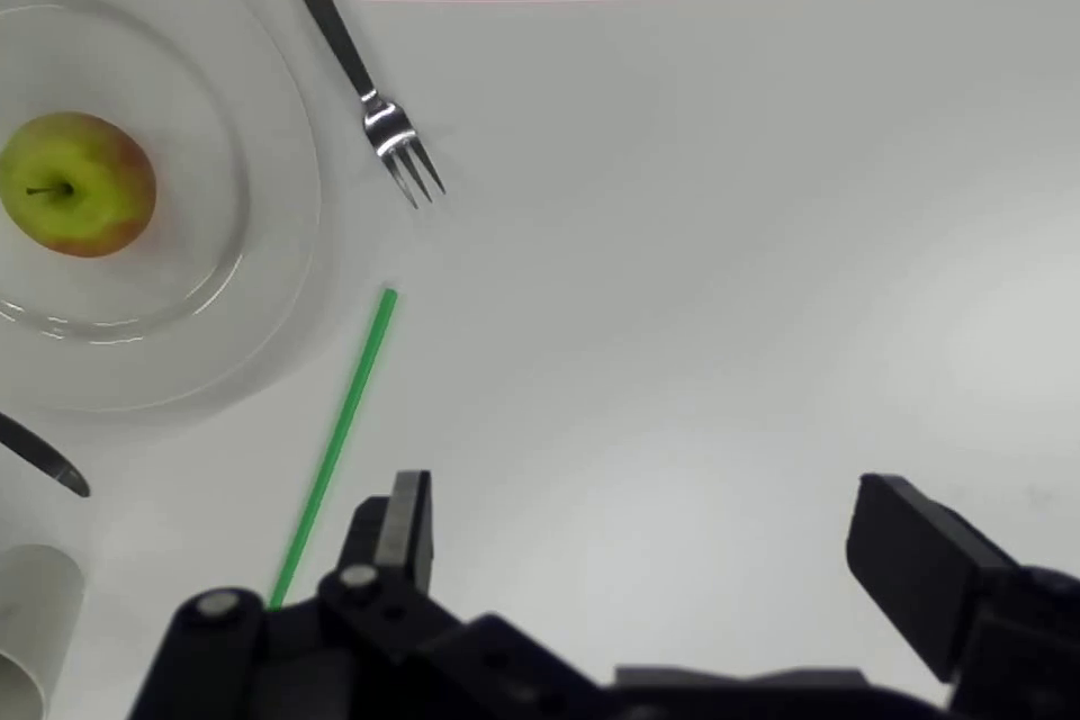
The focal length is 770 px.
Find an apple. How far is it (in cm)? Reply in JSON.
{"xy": [74, 167], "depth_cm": 34.9}
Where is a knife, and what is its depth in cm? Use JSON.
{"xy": [5, 429], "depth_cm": 46.2}
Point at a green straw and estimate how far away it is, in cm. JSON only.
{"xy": [389, 294], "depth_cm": 46.6}
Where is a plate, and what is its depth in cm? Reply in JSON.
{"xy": [54, 330], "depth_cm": 43.3}
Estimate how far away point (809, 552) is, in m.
0.596
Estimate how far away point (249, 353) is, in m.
0.447
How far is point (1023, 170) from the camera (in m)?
0.499
